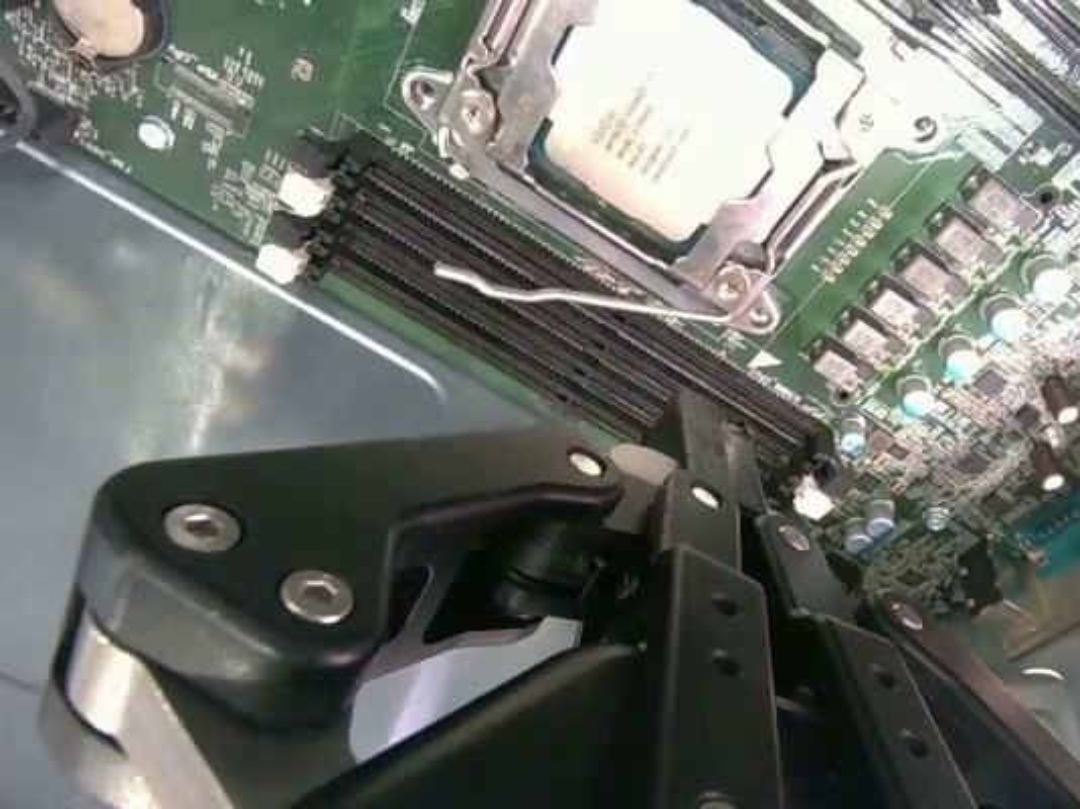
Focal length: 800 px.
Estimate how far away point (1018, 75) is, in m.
0.160
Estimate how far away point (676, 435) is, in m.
0.144
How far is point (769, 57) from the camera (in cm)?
15.9
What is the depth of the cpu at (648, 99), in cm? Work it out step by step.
Real span ≈ 4.9 cm
Endpoints: (569, 41), (758, 181)
Apparent span = sqrt((758 - 569)^2 + (181 - 41)^2) = 235 px
Distance = focal length * real span / apparent span = 800 * 4.9 / 235 = 16.7 cm
